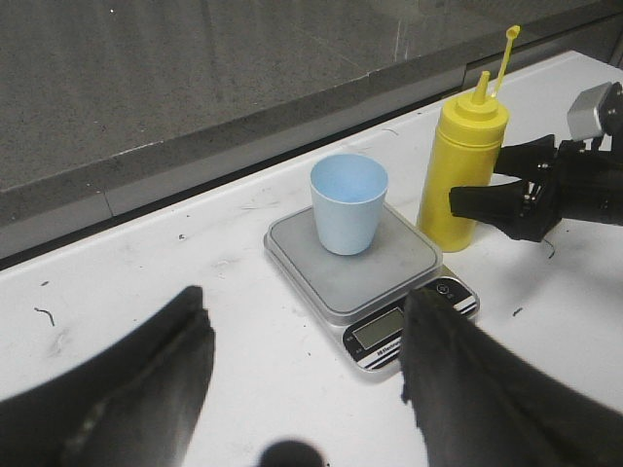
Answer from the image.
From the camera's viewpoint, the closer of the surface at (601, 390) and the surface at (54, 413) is the surface at (54, 413).
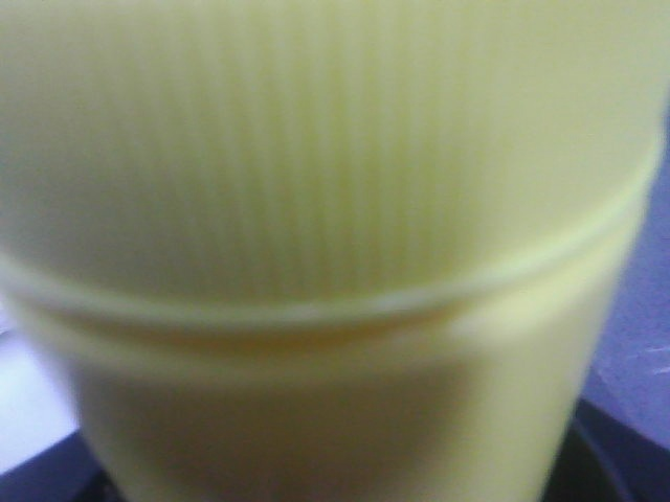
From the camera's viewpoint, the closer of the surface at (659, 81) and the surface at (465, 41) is the surface at (465, 41).
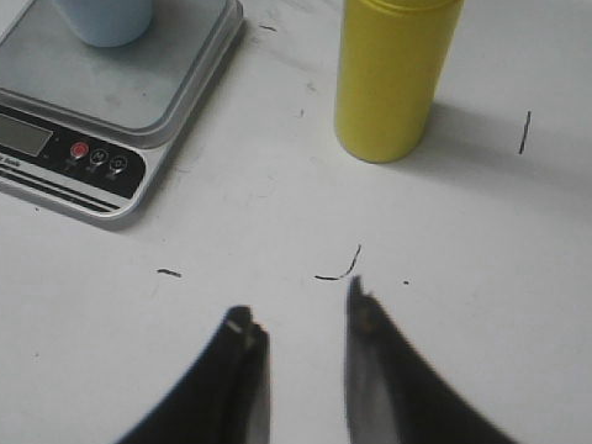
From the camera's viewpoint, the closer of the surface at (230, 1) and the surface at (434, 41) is the surface at (434, 41).
